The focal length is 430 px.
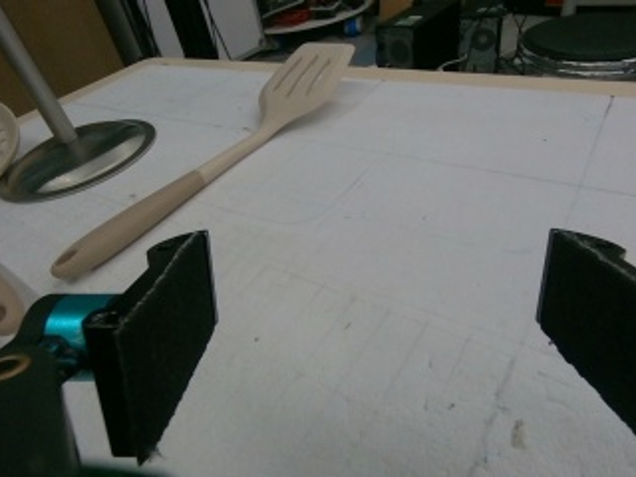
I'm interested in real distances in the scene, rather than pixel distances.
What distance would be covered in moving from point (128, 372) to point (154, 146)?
1.245 ft

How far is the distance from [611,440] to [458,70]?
1698mm

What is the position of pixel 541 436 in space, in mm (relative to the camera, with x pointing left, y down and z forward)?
(-80, 71, 152)

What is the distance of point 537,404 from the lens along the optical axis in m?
0.160

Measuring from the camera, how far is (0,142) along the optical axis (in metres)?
0.428

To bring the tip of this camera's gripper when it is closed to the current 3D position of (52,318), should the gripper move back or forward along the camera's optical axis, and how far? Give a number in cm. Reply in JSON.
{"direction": "back", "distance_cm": 3.9}

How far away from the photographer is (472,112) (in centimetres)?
34.4

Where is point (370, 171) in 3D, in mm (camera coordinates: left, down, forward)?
(-37, -47, 305)

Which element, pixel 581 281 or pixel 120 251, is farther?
pixel 120 251

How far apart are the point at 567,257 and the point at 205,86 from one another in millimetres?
496

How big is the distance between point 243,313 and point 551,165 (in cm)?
21.1

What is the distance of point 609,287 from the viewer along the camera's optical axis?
79 mm

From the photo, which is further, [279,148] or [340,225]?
[279,148]

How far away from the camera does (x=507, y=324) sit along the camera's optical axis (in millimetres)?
189

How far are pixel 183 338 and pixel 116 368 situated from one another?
0.067 ft

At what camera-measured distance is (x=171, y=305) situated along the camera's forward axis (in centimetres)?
8.2

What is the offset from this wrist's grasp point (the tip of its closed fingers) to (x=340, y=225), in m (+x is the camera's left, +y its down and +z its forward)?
(-0.002, -0.014, 0.153)

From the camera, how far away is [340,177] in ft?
1.005

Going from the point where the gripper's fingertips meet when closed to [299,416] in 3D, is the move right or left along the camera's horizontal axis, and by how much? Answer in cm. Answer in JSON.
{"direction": "left", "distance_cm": 2.0}

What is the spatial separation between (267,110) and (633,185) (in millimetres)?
281

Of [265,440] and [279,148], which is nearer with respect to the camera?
[265,440]

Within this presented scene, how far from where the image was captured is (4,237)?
33.2 cm

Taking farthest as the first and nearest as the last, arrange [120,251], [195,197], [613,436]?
[195,197]
[120,251]
[613,436]

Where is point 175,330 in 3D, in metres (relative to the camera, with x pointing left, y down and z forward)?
(0.027, 0.018, 0.083)

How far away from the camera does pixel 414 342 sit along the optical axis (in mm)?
192

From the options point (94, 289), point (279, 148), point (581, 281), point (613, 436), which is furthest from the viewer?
point (279, 148)

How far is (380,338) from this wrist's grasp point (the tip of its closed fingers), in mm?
95
